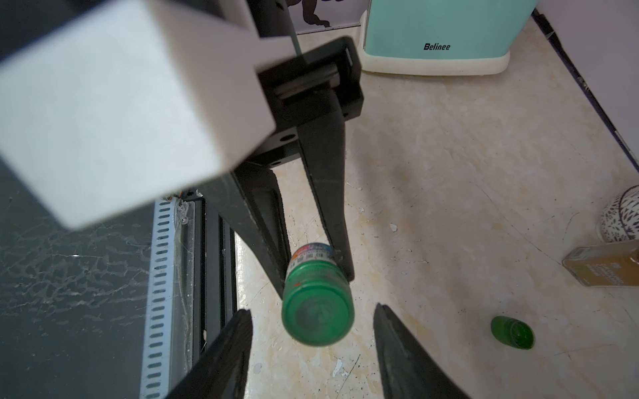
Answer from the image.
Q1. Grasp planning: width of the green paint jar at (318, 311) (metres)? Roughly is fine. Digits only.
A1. 0.03

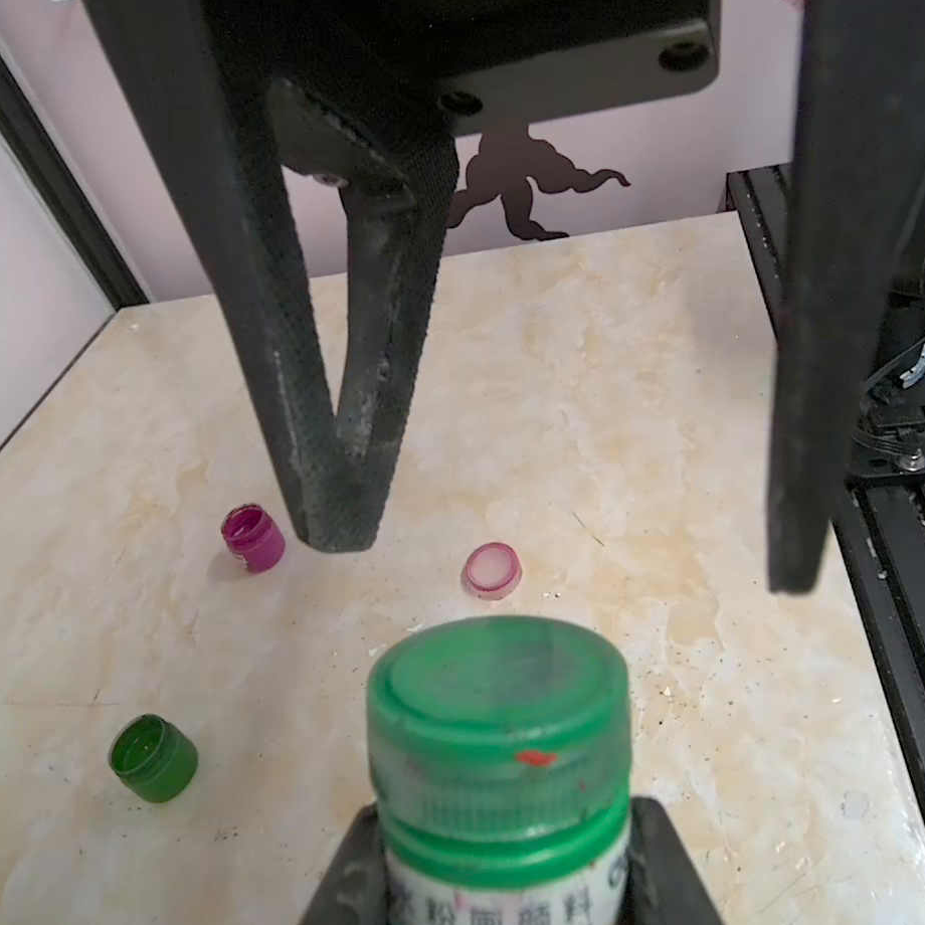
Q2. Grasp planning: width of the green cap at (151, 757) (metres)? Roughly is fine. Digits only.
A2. 0.04

